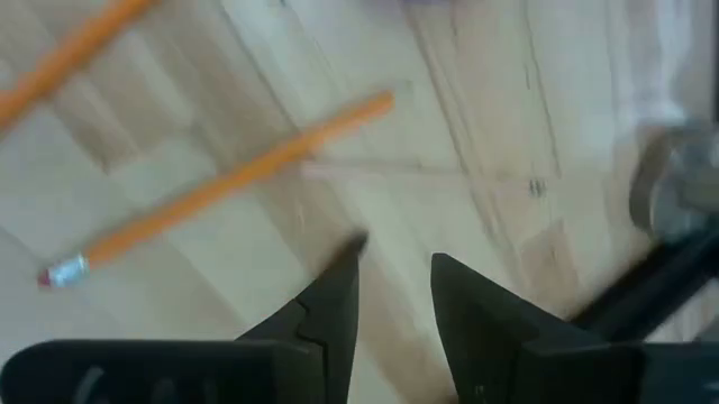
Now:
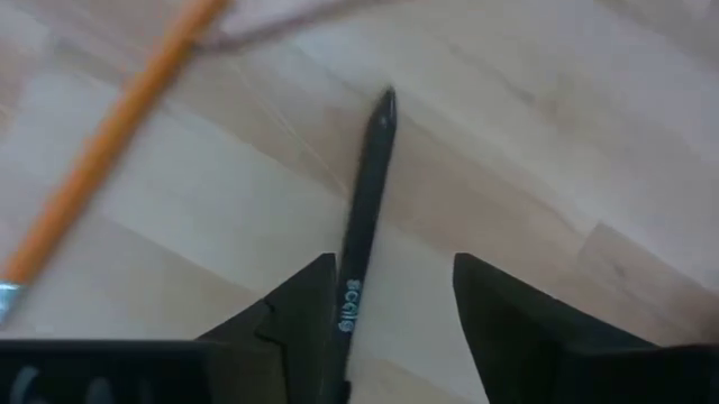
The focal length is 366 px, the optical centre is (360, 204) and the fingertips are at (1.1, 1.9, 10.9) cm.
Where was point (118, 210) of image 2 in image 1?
[179, 240]
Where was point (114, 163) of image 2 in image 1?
[191, 212]
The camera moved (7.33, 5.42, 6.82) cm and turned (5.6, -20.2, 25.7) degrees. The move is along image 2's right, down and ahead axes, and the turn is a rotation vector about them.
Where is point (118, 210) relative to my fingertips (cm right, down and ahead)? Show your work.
Same point in image 1: (179, 240)
Lens distortion: small
Corrected for the turn = (179, 240) rotated by (-5.6, 20.2, -25.7) degrees = (353, 314)
Shift in x = 353 - 118 = 235 px
Pixels from centre = 353 - 360 = -7 px
Depth = (focal length × move right - pixels from centre × move ahead) / shift = (366 × 7.33 - (-7) × 6.82) / 235 = (2682.78 - (-47.74)) / 235 = 2730.52 / 235 = 11.6 cm
Right of the camera = (x - centre x) × depth / focal length = (118 - 360) × 11.6 / 366 = -7.7 cm
Down from the camera = (y - centre y) × depth / focal length = (210 - 204) × 11.6 / 366 = 0.2 cm
From the fingertips = (right, down, depth) - fingertips = (-7.7, 0.2, 11.6) - (1.1, 1.9, 10.9) = (-8.8, -1.7, 0.7) cm
Between the fingers? no
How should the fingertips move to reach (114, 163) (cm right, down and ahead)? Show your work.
Same point in image 1: (191, 212)
Lens distortion: small
Corrected for the turn = (191, 212) rotated by (-5.6, 20.2, -25.7) degrees = (351, 285)
Shift in x = 351 - 114 = 237 px
Pixels from centre = 351 - 360 = -9 px
Depth = (focal length × move right - pixels from centre × move ahead) / shift = (366 × 7.33 - (-9) × 6.82) / 237 = (2682.78 - (-61.38)) / 237 = 2744.16 / 237 = 11.6 cm
Right of the camera = (x - centre x) × depth / focal length = (114 - 360) × 11.6 / 366 = -7.8 cm
Down from the camera = (y - centre y) × depth / focal length = (163 - 204) × 11.6 / 366 = -1.3 cm
From the fingertips = (right, down, depth) - fingertips = (-7.8, -1.3, 11.6) - (1.1, 1.9, 10.9) = (-8.9, -3.2, 0.7) cm
Between the fingers? no
